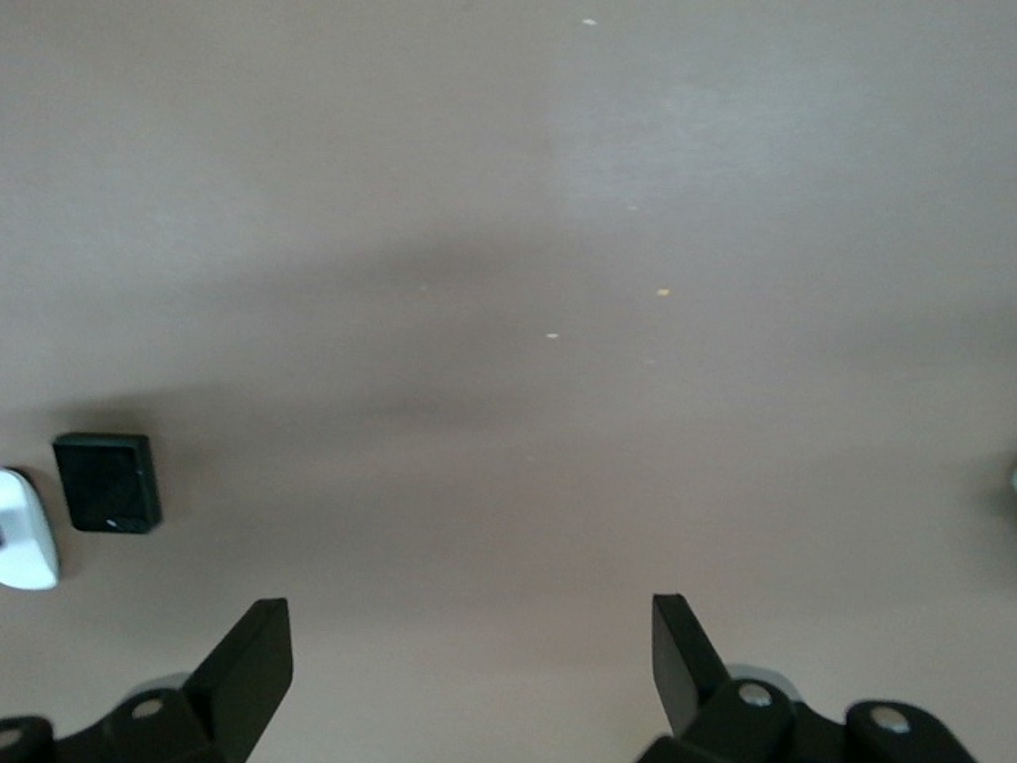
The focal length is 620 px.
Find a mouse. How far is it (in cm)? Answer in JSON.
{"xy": [24, 533], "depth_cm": 51.8}
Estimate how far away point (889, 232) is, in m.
0.404
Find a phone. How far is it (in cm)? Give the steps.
Position in the image: (108, 482)
Opposite edges: (62, 483), (156, 483)
Size in pixels = 156 − 62 = 94 px
True size ≈ 7.6 cm
Depth = focal length × true size ÷ size in pixels = 620 × 7.6 ÷ 94 = 50.1 cm
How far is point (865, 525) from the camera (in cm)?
46.5
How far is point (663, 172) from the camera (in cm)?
40.4
